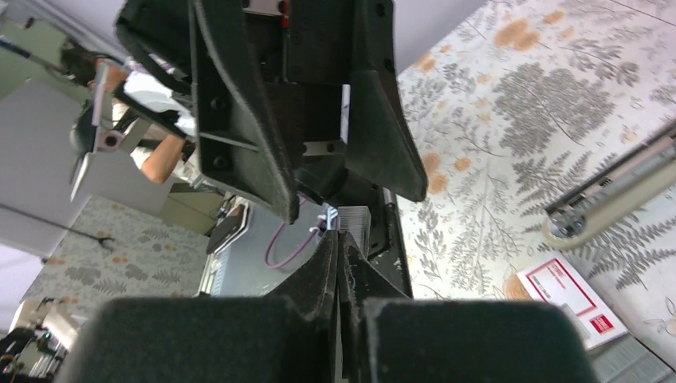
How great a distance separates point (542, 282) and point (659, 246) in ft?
0.262

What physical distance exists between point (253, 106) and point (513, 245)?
0.280m

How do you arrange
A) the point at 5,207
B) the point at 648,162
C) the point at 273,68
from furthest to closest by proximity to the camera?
the point at 5,207 → the point at 648,162 → the point at 273,68

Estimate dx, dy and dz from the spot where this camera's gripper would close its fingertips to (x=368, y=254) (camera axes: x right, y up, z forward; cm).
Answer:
(3.6, -5.8, 29.8)

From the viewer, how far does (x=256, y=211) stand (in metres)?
0.819

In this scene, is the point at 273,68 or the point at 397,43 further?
the point at 397,43

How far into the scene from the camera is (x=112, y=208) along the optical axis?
6.596 feet

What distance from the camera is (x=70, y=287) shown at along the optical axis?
1.756 meters

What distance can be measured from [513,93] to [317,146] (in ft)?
1.021

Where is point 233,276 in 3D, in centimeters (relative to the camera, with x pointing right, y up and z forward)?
(-22.8, -17.1, 72.9)

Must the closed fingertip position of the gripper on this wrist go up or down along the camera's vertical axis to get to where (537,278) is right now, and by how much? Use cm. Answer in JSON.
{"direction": "down", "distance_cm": 4.8}

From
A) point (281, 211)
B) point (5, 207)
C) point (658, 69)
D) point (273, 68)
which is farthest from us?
point (5, 207)

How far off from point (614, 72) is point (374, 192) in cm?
29.4

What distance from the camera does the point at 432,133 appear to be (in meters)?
0.487

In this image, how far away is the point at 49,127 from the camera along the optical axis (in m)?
1.951

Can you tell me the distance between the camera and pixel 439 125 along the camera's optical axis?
1.591 feet

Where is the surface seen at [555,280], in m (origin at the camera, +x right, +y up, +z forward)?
(0.164, -0.065, 0.262)

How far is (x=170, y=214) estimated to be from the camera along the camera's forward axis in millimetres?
2209

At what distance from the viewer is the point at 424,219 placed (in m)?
0.418

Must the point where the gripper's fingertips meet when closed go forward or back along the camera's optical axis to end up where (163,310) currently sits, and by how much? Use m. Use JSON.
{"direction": "back", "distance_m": 0.116}

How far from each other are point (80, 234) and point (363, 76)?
7.307ft

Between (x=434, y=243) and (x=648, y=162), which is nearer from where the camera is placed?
(x=648, y=162)

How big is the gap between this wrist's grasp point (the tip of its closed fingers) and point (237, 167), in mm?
67

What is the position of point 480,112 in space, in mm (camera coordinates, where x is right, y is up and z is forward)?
(177, 105, 438)

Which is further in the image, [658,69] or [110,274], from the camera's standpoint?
[110,274]

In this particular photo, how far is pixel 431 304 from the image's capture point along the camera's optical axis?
0.034 meters

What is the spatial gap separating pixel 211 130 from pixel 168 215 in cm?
228.7
